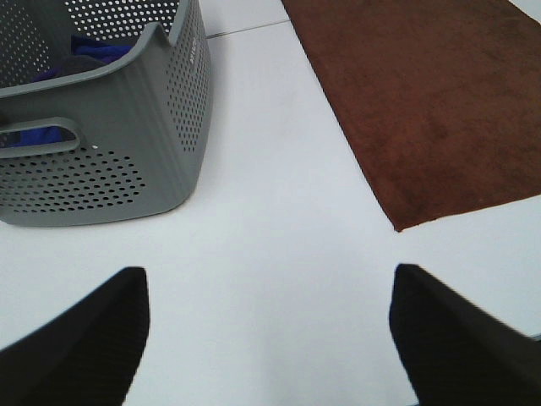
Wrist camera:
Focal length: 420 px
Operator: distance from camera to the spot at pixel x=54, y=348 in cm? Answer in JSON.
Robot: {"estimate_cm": 7.6}
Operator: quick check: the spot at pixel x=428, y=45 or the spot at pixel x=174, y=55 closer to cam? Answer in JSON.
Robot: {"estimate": "spot at pixel x=174, y=55"}
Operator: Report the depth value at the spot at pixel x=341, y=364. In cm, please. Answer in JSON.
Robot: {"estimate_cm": 33.9}
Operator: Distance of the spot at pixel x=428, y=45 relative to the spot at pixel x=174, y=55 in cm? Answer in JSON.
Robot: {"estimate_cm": 38.4}
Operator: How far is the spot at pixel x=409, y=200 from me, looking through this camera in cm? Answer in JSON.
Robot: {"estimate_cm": 43.5}
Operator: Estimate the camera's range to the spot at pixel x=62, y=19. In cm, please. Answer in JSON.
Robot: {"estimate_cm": 60.2}
